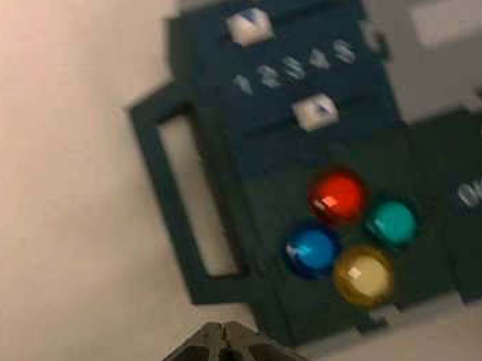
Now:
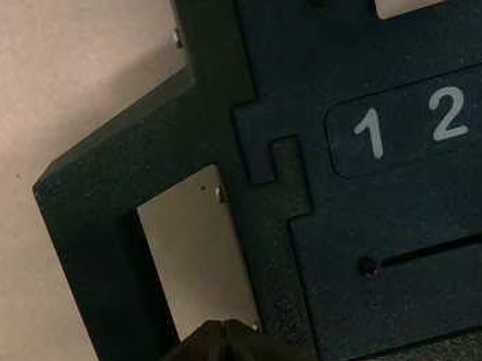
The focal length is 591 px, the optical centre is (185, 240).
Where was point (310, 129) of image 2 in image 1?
[221, 82]
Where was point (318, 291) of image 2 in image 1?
[233, 143]
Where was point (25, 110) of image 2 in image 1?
[108, 135]
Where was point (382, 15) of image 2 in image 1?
[242, 46]
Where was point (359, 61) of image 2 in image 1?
[234, 60]
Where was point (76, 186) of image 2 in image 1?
[144, 105]
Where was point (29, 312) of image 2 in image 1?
[106, 243]
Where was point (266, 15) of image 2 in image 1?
[203, 47]
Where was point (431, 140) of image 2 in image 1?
[263, 85]
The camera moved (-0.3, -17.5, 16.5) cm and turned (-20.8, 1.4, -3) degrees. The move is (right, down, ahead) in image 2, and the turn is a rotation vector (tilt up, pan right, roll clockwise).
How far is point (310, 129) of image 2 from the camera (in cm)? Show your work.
Match in image 1: (221, 82)
Lens distortion: small
With the camera's turn undone = (221, 82) rotated by (20.8, -1.4, 3) degrees = (228, -183)
Shift in y = -183 - 129 = -312 px
Pixels from centre = -183 - 240 = -423 px
Depth = (focal length * move down - pixels from centre * move ahead) / shift = (591 * (-17.5) - (-423) * 16.5) / (-312) = (-10342.5 - (-6979.5)) / (-312) = -3363 / (-312) = 10.8 cm
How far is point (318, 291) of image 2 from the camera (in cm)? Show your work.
Match in image 1: (233, 143)
Lens distortion: small
With the camera's turn undone = (233, 143) rotated by (20.8, -1.4, 3) degrees = (236, -99)
Shift in y = -99 - 291 = -390 px
Pixels from centre = -99 - 240 = -339 px
Depth = (focal length * move down - pixels from centre * move ahead) / shift = (591 * (-17.5) - (-339) * 16.5) / (-390) = (-10342.5 - (-5593.5)) / (-390) = -4749 / (-390) = 12.2 cm
